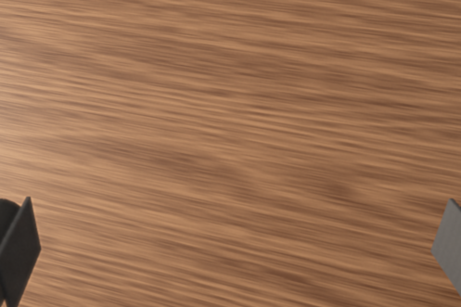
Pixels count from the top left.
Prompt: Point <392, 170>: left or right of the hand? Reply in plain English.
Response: From what I can see, right.

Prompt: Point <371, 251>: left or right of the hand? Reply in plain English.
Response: From what I can see, right.

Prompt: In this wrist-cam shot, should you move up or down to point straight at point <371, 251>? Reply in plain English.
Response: Shift down.

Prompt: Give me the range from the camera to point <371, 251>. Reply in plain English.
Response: Close to 6.1 inches.

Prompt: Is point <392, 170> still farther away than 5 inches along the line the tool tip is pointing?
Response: no

